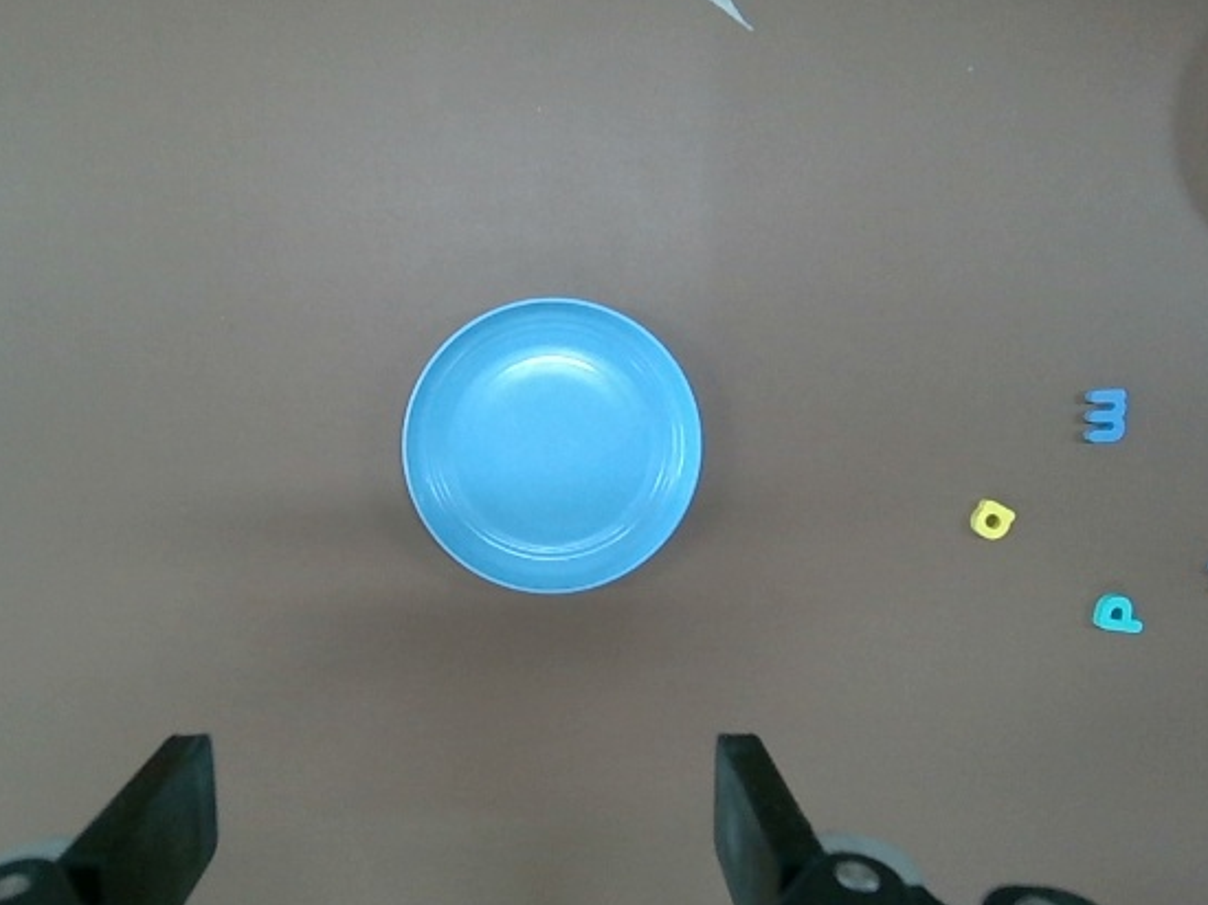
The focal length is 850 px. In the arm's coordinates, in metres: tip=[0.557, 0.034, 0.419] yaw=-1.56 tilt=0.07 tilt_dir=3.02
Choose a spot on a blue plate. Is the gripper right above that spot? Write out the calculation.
Blue plate: pixel (550, 433)
Going straight down, the gripper lands at: (511, 428)
Offset right in the picture ≈ 0.027 m
Offset up in the picture ≈ -0.004 m
Picture right, in the arm's axes = (cos(yaw), sin(yaw)) = (cos(-1.56), sin(-1.56)) = (0.011, -1.000)
Picture up, in the arm's axes = (-sin(yaw), cos(yaw)) = (1.000, 0.011)
Move = offset right × picture right + offset up × picture up = 0.027 × (0.011, -1.000) + (-0.004) × (1.000, 0.011) = (-0.004, -0.027) m
New position = tip + move = (0.557, 0.034) + (-0.004, -0.027) = (0.553, 0.007) m
Distance to move = √((-0.004)² + (-0.027)²) = 0.027 m
Lined up (within 0.02 m)? 0.027 ≥ 0.02, so no
